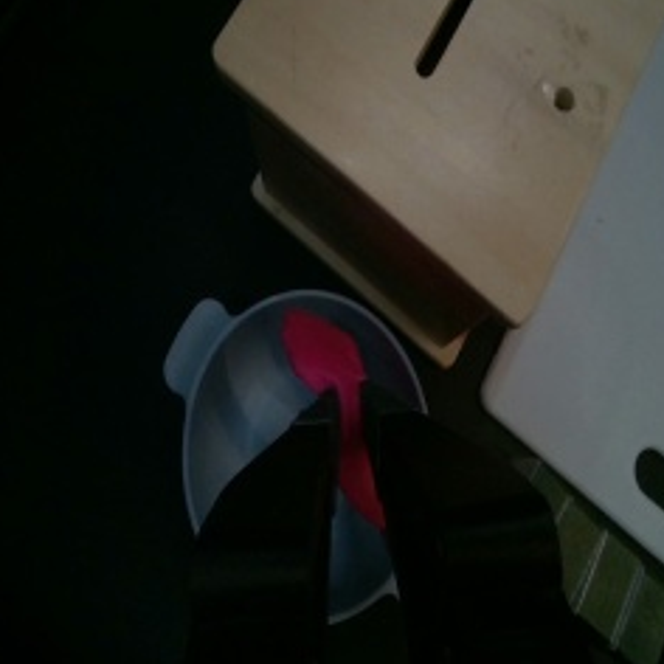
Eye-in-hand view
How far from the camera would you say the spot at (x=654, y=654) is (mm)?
Roughly 238 millimeters
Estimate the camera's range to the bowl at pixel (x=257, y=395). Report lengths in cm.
Roughly 25.9 centimeters
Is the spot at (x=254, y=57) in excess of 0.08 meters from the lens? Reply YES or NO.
YES
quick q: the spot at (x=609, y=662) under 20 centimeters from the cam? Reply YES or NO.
NO
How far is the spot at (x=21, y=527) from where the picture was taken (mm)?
Roughly 261 millimeters
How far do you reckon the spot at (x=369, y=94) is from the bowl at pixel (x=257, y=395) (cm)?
Roughly 14.3 centimeters
